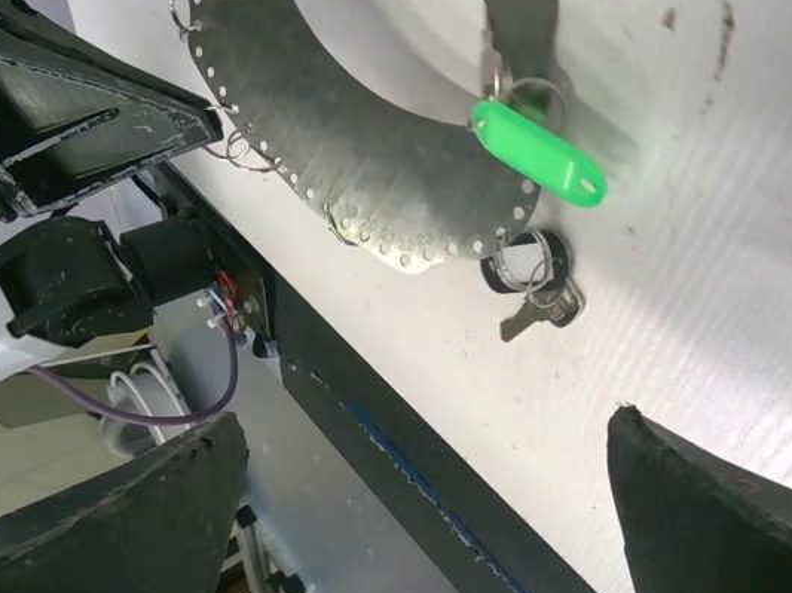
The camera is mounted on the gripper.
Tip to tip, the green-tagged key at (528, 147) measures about 2 inches.
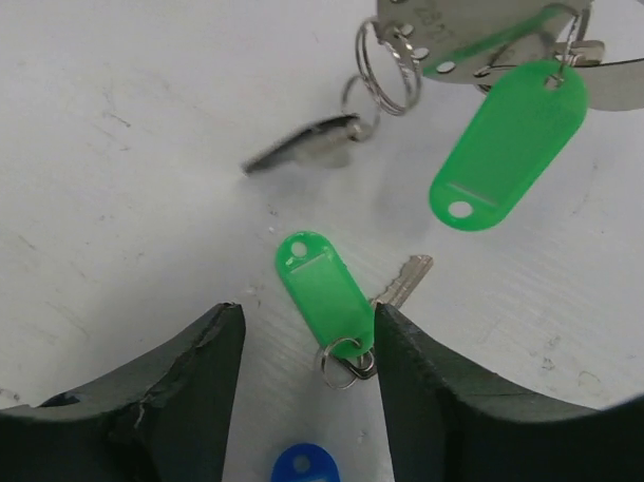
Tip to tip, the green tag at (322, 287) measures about 2 inches.
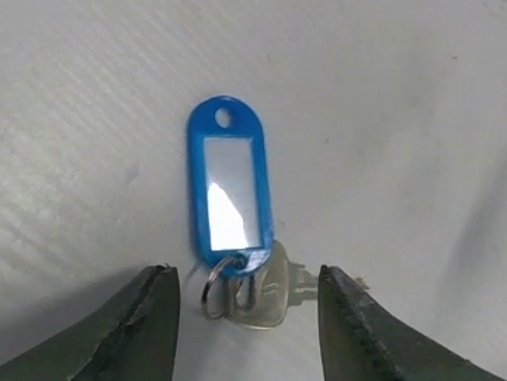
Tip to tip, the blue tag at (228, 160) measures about 2 inches.
